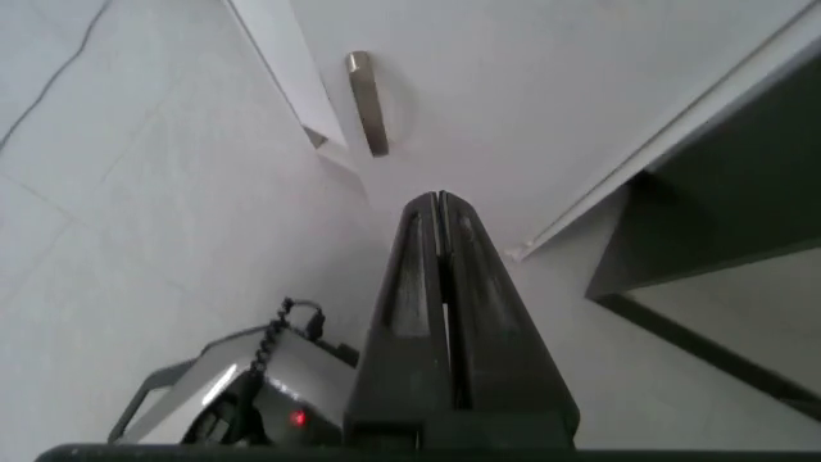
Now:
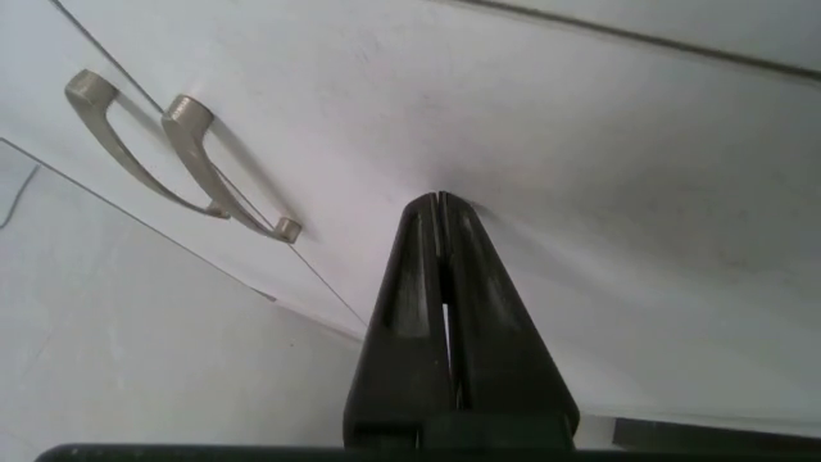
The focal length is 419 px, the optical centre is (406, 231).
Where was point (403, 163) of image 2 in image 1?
out of view
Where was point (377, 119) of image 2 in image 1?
out of view
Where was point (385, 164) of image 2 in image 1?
out of view
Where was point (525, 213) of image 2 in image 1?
out of view
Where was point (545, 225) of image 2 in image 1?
out of view
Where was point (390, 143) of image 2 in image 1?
out of view
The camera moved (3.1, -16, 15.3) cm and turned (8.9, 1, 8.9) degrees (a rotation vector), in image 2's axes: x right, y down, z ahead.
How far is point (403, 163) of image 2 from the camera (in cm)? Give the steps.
In image 1: out of view, so can't triangulate
Estimated depth ~ 16.3 cm
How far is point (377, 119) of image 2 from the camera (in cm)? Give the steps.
In image 1: out of view, so can't triangulate
Estimated depth ~ 14.3 cm
